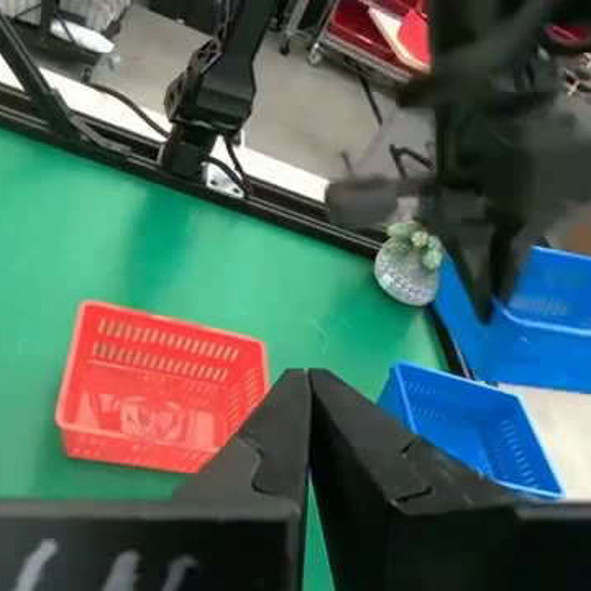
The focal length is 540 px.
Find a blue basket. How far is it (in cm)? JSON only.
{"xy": [468, 417], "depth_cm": 54.7}
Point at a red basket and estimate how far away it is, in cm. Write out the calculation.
Position in the image: (164, 376)
Endpoints: (146, 466), (179, 320)
Apparent size = √((179 − 146)² + (466 − 320)²) = 150 px
Physical size ≈ 11.2 cm
Depth = focal length × physical size / apparent size = 540 × 11.2 / 150 = 40.3 cm
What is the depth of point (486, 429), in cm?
54.3
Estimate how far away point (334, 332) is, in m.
0.586
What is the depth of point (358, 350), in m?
0.579
